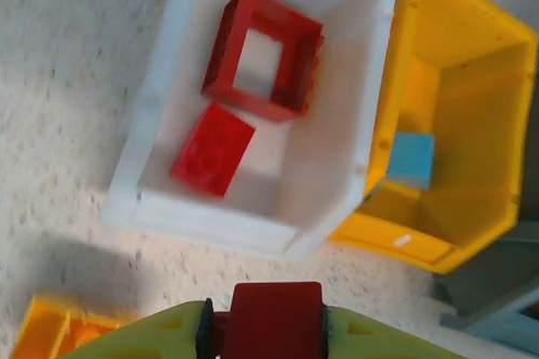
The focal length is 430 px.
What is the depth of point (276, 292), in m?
0.085
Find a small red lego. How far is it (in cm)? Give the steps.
Position in the image: (209, 158)
Edges: (195, 187), (232, 113)
Span in the image = sqrt((232 - 195)^2 + (187 - 113)^2) = 83 px
Real span: about 4.8 cm
Distance from the camera = focal length * real span / span in the image = 430 * 4.8 / 83 = 24.9 cm
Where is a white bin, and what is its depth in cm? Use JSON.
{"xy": [296, 185], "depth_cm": 26.7}
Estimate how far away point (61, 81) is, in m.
0.235
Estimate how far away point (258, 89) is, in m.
0.283
